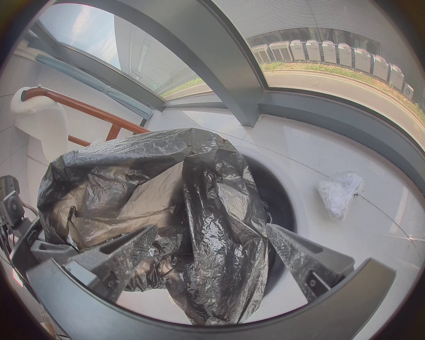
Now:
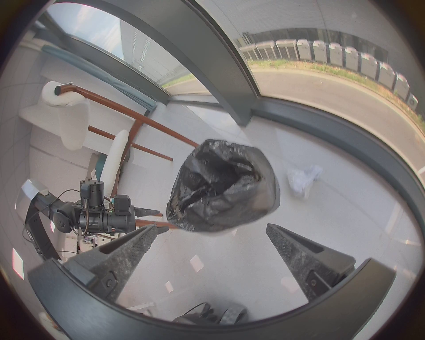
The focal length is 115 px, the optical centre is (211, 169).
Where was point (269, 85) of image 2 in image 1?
[280, 74]
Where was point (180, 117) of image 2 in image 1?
[176, 123]
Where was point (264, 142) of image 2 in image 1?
[279, 145]
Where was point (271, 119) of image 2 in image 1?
[286, 116]
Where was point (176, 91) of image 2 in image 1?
[172, 96]
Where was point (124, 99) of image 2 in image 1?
[119, 108]
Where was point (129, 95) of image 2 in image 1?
[124, 104]
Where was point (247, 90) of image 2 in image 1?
[253, 81]
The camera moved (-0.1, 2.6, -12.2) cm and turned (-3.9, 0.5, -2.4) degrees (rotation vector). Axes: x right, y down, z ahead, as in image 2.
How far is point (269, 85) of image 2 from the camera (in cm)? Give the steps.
Match in image 1: (280, 74)
Lens distortion: too large to triangulate
Depth ~ 36.8 cm
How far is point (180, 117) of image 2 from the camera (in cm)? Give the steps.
Match in image 1: (176, 123)
Lens distortion: small
With the camera's turn undone = (176, 123) rotated by (3.9, -0.5, 2.4) degrees = (176, 112)
Disparity in y = 112 - 117 = -5 px, too small to triangulate
Depth ~ 102.1 cm
